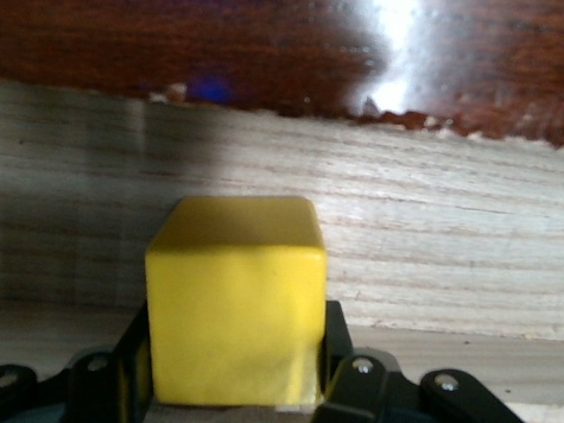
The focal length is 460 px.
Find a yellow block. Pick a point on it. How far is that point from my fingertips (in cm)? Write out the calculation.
Where the fingertips would meet: pixel (245, 326), depth ≈ 16.4 cm
Yellow block: pixel (234, 263), depth ≈ 12.5 cm
Forward = object depth - fingertip depth = 12.5 - 16.4 = -3.9 cm
Right of the fingertips ≈ 0.0 cm
Down from the fingertips ≈ -3.1 cm
Total distance = √(forward² + right² + down²) = √((-3.9)² + 0.0² + (-3.1)²) = 5.0 cm
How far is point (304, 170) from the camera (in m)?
0.172
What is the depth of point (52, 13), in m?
0.073
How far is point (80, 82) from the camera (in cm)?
7.6
